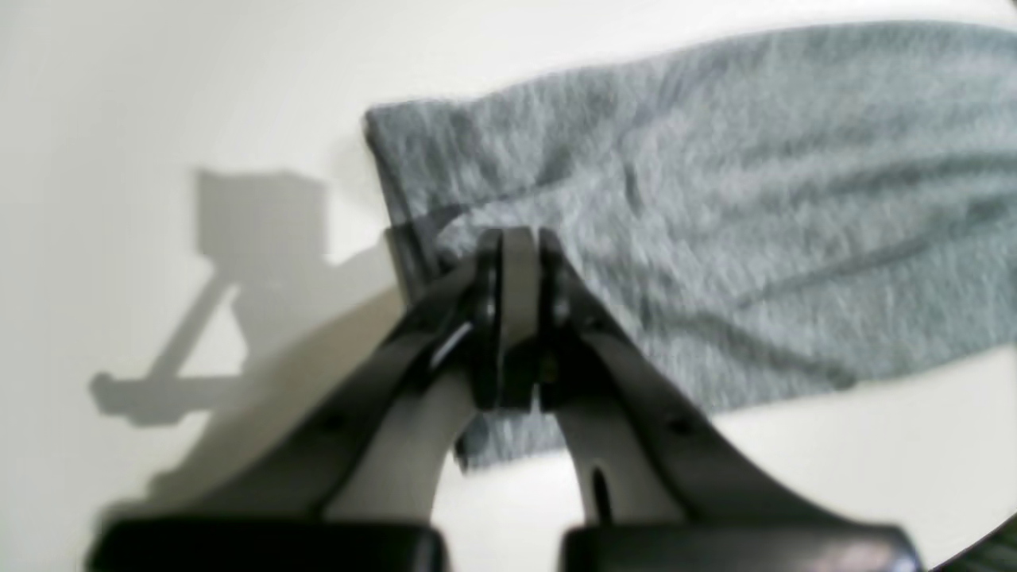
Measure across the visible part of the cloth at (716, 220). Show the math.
True span ≈ 15.3 cm
Opposite edges: (685, 50), (750, 405)
Span in pixels = sqrt((750 - 685)^2 + (405 - 50)^2) = 361 px
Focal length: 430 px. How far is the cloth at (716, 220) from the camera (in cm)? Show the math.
Distance from the camera = focal length * true span / span in pixels = 430 * 15.3 / 361 = 18.2 cm
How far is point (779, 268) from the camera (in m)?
0.190
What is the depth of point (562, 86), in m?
0.167
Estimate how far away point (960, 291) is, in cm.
20.3
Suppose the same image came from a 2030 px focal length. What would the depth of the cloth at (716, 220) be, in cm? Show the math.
Distance from the camera = focal length * true span / span in pixels = 2030 * 15.3 / 361 = 86.0 cm
